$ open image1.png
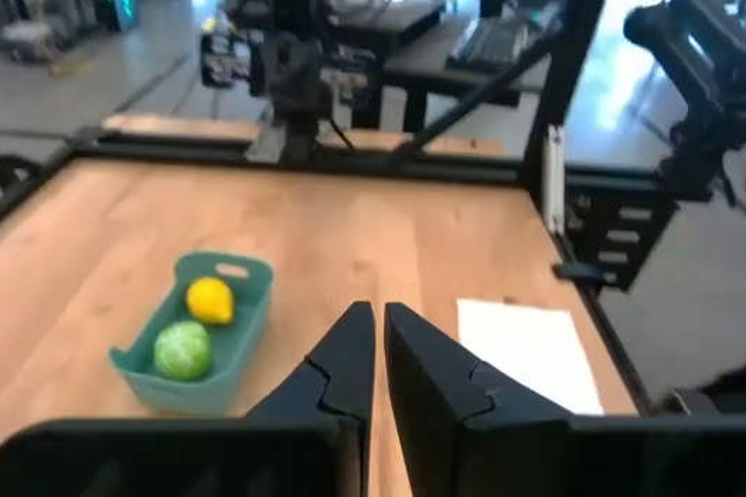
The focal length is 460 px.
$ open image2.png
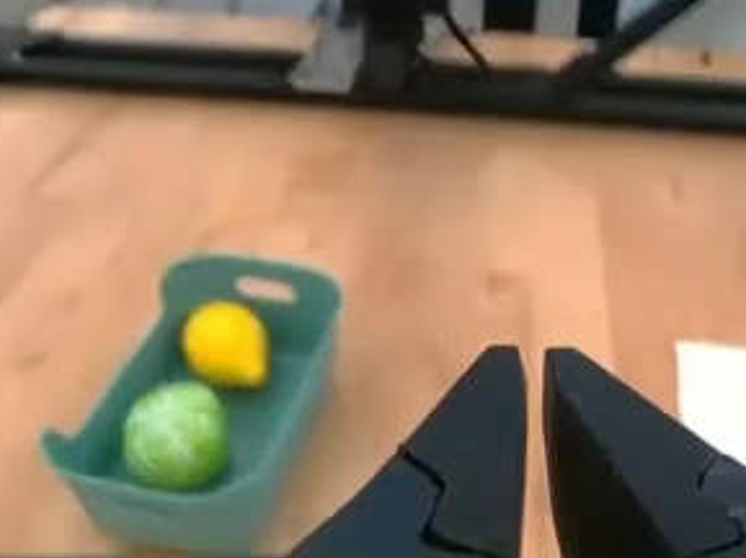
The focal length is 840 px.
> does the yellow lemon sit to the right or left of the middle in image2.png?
Left.
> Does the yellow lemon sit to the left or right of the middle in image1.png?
Left.
